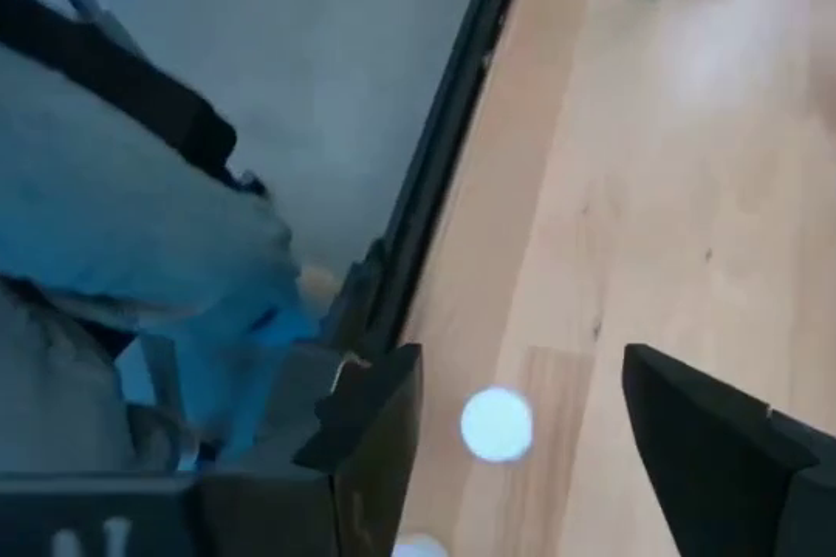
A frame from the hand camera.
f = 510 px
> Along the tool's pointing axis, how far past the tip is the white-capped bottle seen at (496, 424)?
0.059 m.
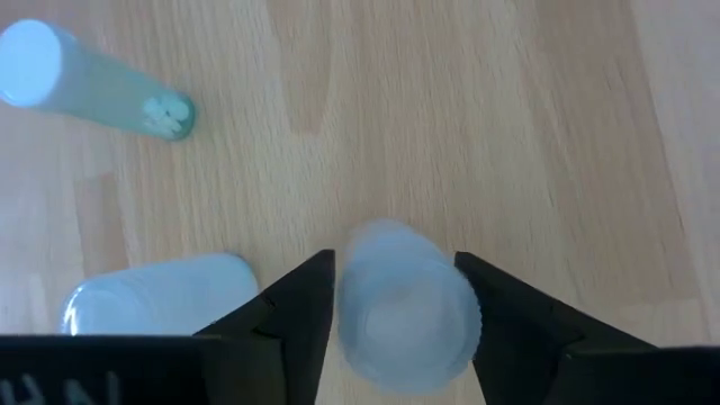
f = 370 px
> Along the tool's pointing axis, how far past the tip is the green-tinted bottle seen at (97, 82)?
0.026 m.
